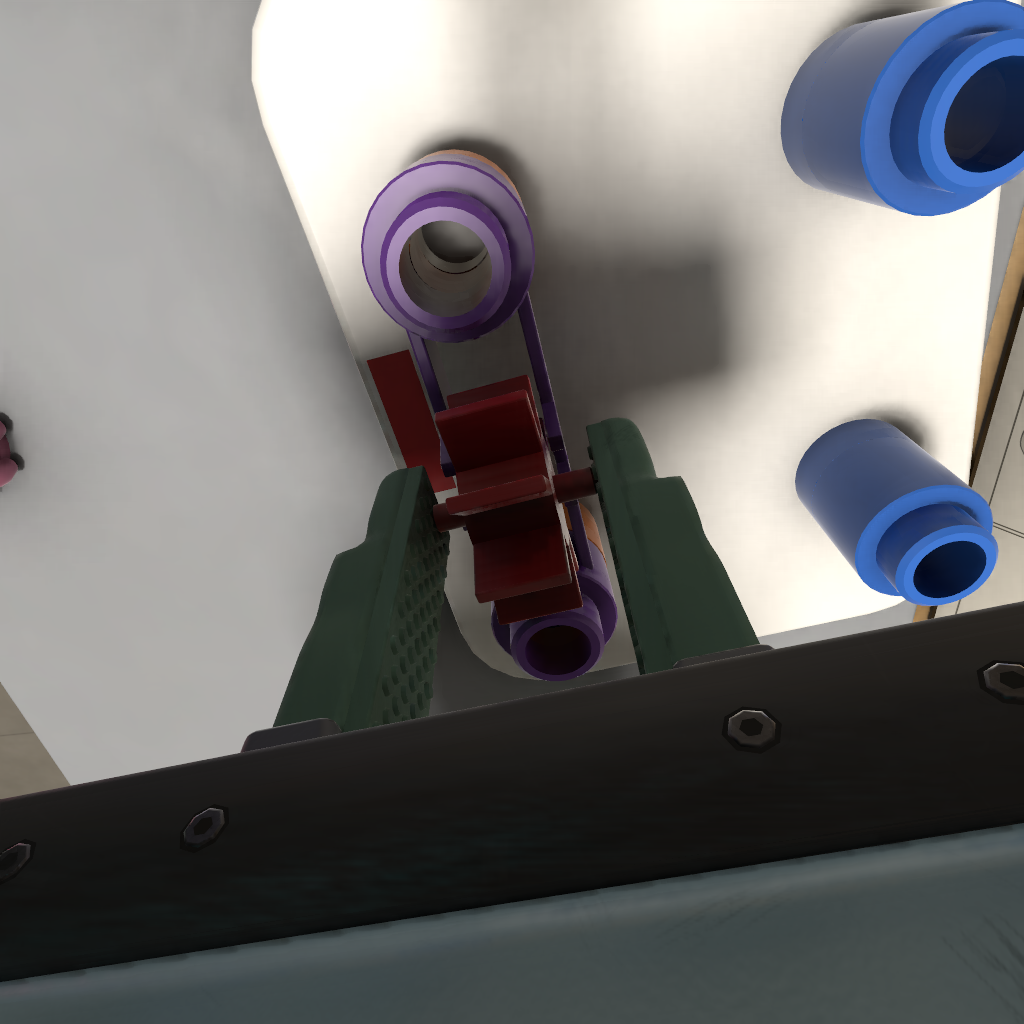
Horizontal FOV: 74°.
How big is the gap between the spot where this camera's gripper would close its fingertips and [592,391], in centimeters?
5.2

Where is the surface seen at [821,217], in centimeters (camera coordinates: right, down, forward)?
(7.7, -7.3, 16.9)

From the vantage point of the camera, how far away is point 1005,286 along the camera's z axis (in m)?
0.215

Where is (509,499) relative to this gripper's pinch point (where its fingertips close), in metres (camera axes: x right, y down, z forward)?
(-0.001, 0.004, -0.034)

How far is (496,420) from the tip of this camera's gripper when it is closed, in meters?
0.027

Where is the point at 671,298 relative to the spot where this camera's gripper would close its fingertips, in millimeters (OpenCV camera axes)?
(41, -49, 25)

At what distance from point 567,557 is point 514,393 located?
0.106 ft

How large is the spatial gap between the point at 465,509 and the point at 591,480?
31 mm

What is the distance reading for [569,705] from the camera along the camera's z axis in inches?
2.54

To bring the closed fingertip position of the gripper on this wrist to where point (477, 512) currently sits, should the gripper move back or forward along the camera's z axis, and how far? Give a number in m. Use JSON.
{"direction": "back", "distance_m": 0.021}

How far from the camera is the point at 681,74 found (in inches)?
6.00

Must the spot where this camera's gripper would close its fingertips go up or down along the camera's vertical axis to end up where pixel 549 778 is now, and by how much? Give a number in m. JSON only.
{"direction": "down", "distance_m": 0.029}

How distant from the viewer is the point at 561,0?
0.475 ft

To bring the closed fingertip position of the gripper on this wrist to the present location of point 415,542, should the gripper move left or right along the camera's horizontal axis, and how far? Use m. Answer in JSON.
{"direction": "left", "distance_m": 0.019}

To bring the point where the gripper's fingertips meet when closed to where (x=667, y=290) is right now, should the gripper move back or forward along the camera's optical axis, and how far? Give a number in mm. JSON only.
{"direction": "forward", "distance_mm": 24}

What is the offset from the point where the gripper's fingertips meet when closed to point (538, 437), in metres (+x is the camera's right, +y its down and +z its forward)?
(0.004, -0.008, -0.021)

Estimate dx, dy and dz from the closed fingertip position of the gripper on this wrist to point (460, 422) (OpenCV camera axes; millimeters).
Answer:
(-10, -10, -25)

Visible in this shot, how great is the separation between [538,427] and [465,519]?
0.084 feet

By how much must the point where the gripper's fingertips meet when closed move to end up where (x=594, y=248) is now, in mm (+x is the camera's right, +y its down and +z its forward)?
(20, -60, 18)

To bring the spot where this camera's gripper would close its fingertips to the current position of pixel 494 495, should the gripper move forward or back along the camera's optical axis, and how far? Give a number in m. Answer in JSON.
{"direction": "back", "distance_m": 0.033}
